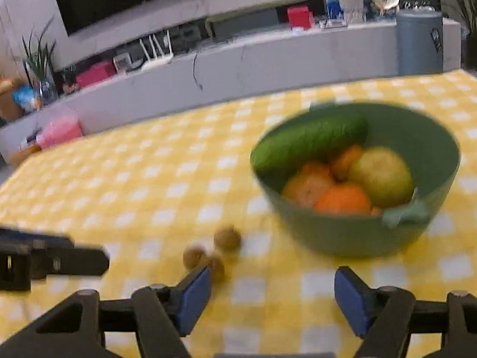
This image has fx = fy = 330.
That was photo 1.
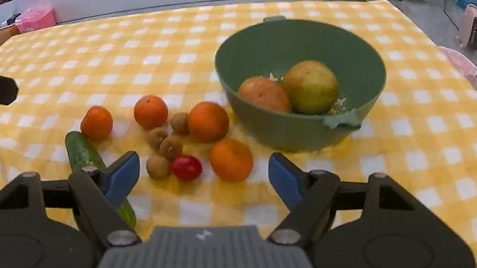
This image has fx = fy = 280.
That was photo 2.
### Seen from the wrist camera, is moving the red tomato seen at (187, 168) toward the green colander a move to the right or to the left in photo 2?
right

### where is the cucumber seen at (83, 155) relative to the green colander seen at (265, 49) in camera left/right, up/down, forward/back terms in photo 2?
left 219 millimeters, down 130 millimeters, back 101 millimeters

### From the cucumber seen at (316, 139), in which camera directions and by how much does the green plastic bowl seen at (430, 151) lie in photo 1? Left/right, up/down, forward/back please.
right 123 millimeters, down 7 millimeters, forward 4 millimeters

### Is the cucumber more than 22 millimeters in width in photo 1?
yes

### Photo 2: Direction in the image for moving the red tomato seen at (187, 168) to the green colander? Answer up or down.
up

